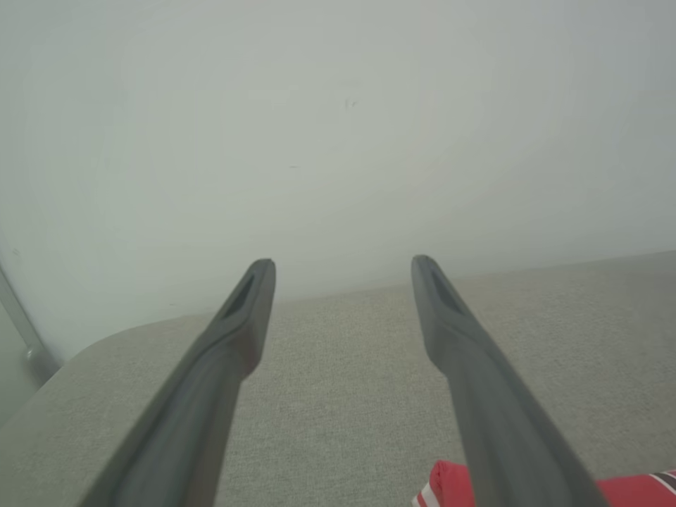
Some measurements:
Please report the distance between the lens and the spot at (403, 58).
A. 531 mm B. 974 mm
A. 531 mm
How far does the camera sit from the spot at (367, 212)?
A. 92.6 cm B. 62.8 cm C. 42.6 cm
B. 62.8 cm
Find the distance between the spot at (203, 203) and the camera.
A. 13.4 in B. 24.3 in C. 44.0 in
B. 24.3 in
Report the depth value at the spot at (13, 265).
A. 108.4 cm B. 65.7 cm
B. 65.7 cm
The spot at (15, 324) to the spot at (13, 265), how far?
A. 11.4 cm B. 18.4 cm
A. 11.4 cm
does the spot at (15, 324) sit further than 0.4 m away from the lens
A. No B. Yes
B. Yes
